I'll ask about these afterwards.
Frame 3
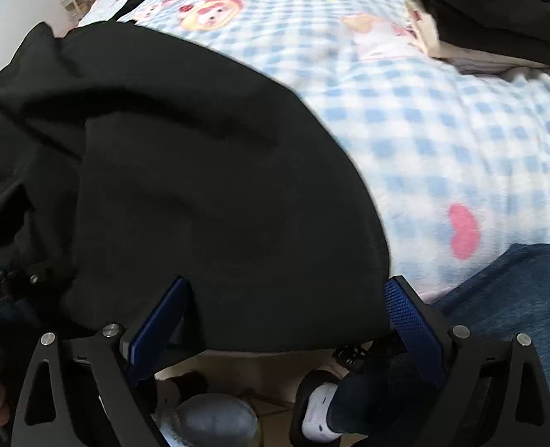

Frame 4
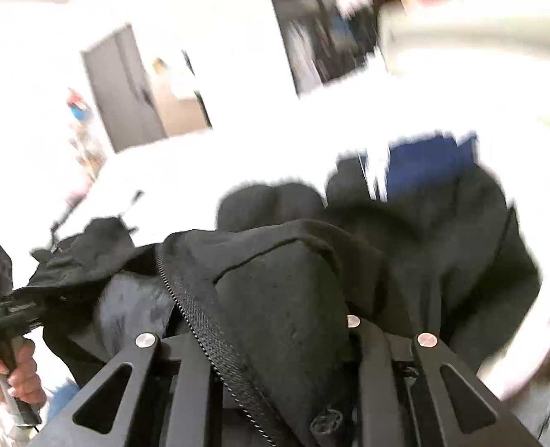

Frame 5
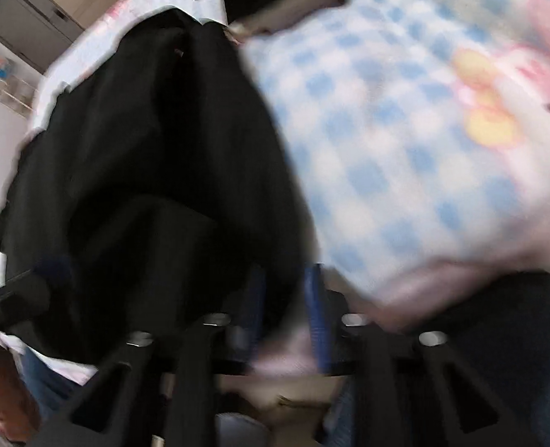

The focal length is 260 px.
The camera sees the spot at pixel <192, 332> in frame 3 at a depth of 10.7 centimetres.
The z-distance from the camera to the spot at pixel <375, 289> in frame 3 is 11.7 centimetres.
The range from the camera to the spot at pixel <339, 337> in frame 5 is 7.5 centimetres.
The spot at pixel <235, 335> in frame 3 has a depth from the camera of 10.9 centimetres.
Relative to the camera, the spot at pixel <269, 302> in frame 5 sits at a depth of 12.6 centimetres.
